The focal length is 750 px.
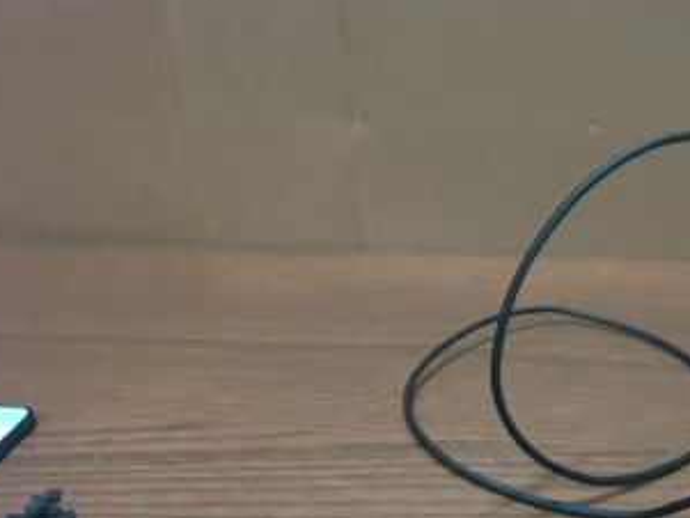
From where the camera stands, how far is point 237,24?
2.013 ft

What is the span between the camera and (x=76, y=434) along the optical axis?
451mm

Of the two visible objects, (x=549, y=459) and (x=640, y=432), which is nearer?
(x=549, y=459)

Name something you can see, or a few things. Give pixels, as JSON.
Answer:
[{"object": "cable", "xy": [535, 331]}]

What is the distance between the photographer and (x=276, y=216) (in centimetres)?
67.3

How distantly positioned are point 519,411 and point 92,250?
17.76 inches

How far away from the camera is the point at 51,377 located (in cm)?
51.5

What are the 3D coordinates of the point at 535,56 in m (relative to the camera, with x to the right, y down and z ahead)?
(0.145, -0.154, 0.552)

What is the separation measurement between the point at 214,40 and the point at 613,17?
313 millimetres

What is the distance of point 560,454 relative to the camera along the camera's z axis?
37.8cm

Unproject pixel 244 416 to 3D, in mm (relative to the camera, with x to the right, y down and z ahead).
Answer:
(-56, 91, 446)

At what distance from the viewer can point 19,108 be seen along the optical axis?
705mm

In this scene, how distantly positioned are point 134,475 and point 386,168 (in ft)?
1.05

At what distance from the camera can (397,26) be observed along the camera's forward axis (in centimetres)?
57.6

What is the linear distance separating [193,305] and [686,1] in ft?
1.40

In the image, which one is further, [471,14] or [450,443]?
[471,14]

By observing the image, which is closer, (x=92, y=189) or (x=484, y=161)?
(x=484, y=161)

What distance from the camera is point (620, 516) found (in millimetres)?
329
